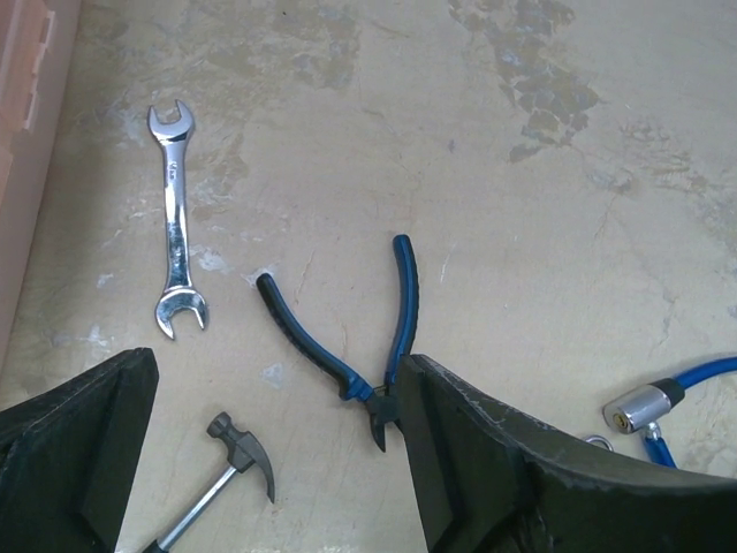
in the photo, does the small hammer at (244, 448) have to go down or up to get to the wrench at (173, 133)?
Up

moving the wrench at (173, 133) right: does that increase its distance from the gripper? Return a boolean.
False

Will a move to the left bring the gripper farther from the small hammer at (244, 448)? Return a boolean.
False

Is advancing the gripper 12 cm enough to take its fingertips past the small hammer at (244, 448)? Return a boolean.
True

